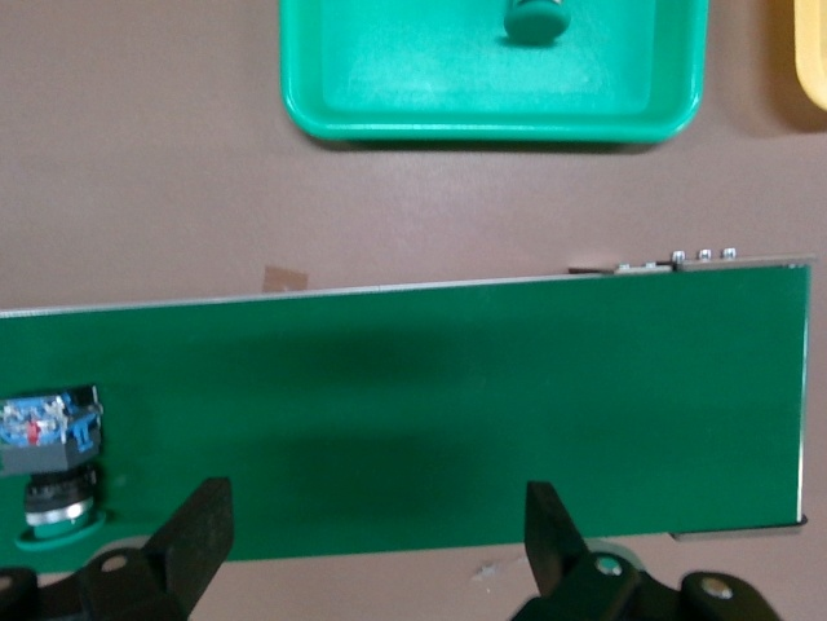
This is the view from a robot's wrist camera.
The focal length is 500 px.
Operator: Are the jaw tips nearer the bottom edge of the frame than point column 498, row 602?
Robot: no
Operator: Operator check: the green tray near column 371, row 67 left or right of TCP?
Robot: left
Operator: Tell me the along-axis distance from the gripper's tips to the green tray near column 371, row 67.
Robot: around 17.7 cm
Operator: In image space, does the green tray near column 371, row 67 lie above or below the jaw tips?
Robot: above
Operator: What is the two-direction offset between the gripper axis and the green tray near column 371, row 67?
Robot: left: 1.6 cm; up: 19.6 cm
